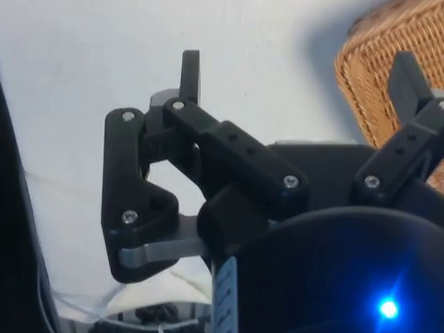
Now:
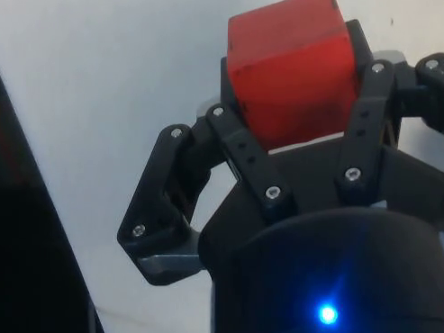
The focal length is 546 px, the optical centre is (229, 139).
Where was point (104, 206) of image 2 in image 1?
[46, 78]
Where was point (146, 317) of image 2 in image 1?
[70, 181]
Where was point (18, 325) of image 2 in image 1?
out of view
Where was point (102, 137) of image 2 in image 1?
[54, 14]
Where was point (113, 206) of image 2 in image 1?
[55, 78]
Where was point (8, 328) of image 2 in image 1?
out of view
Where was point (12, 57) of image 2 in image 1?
out of view
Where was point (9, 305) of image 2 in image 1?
out of view
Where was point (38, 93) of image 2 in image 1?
out of view
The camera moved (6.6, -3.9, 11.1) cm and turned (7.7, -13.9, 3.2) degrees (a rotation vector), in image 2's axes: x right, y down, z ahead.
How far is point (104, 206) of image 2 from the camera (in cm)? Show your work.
Same point in image 1: (46, 78)
Lens distortion: small
Corrected for the turn = (46, 78) rotated by (-7.7, 13.9, -3.2) degrees = (185, 159)
Disparity in x = 185 - 104 = 81 px
Pixels from centre = 185 - 229 = -44 px
Depth = (focal length × move right - pixels from centre × move ahead) / disparity = (546 × 6.6 - (-44) × 11.1) / 81 = (3603.6 - (-488.4)) / 81 = 4092 / 81 = 50.5 cm
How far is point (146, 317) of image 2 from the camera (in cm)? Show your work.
Same point in image 1: (70, 181)
Lens distortion: small
Corrected for the turn = (70, 181) rotated by (-7.7, 13.9, -3.2) degrees = (210, 258)
Disparity in x = 210 - 146 = 64 px
Pixels from centre = 210 - 229 = -19 px
Depth = (focal length × move right - pixels from centre × move ahead) / disparity = (546 × 6.6 - (-19) × 11.1) / 64 = (3603.6 - (-210.9)) / 64 = 3814.5 / 64 = 59.6 cm
